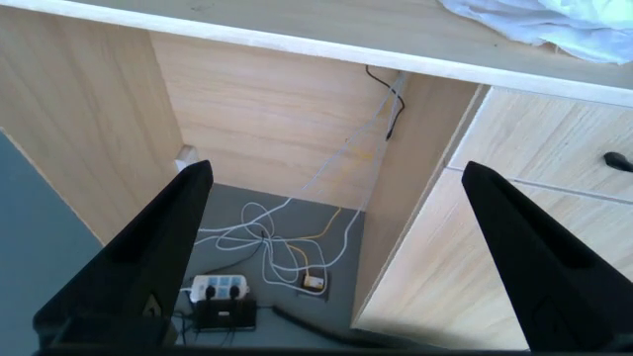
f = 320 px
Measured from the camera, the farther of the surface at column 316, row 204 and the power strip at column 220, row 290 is the surface at column 316, row 204.
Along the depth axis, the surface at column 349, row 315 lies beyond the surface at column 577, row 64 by 771 millimetres.
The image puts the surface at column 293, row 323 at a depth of 1087 millimetres.
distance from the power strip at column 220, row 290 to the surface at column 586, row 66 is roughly 1090 millimetres
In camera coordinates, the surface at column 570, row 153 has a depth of 387 millimetres.
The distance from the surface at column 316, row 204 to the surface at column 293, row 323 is 466 millimetres.
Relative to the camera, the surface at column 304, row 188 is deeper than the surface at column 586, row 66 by 974 millimetres.
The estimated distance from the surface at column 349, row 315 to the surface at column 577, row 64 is 965 millimetres.
